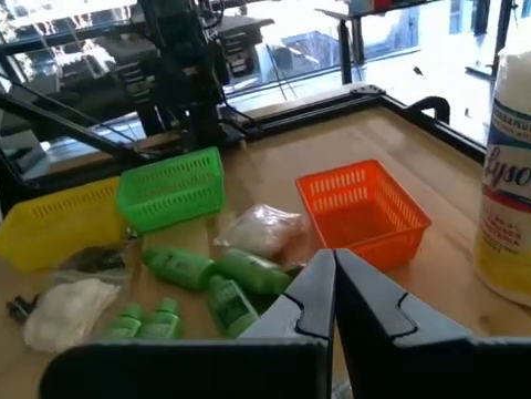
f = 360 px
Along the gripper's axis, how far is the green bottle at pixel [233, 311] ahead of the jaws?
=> 0.179 m.
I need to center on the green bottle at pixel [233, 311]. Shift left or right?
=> Left.
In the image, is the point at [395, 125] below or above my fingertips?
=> Above.
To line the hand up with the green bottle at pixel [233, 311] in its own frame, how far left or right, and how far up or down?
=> Left by 0.076 m, then down by 0.160 m.
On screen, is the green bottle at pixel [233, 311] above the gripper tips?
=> No.
